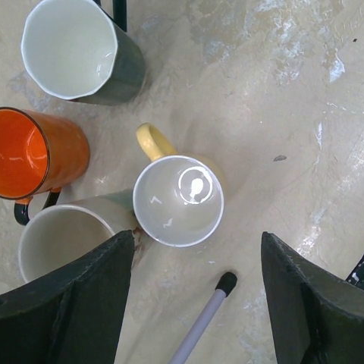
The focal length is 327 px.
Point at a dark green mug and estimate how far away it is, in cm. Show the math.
Position in the image: (77, 49)
Edges: (22, 52), (140, 52)
Span in pixels = 140 - 22 = 118 px
Physical span ≈ 10.1 cm
Distance = focal length * physical span / span in pixels = 327 * 10.1 / 118 = 28.0 cm
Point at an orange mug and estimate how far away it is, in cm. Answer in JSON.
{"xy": [17, 151], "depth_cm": 37.6}
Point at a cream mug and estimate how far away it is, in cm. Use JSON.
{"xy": [58, 246], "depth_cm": 29.9}
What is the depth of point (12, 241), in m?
0.420
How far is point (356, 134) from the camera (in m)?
0.354
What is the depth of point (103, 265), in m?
0.104
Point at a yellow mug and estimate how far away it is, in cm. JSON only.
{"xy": [178, 199], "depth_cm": 38.4}
